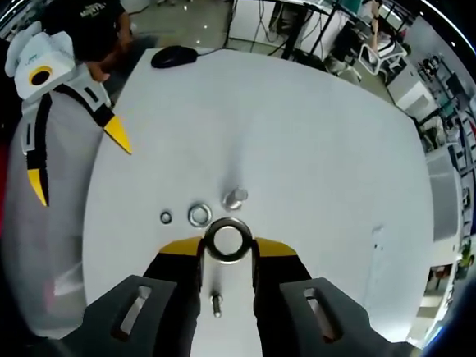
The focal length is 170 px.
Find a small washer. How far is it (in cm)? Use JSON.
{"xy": [199, 207], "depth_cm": 24.7}
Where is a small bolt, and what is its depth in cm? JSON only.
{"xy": [217, 299], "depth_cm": 18.7}
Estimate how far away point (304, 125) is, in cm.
31.4
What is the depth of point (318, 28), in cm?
113.8
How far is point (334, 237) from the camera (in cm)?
24.1
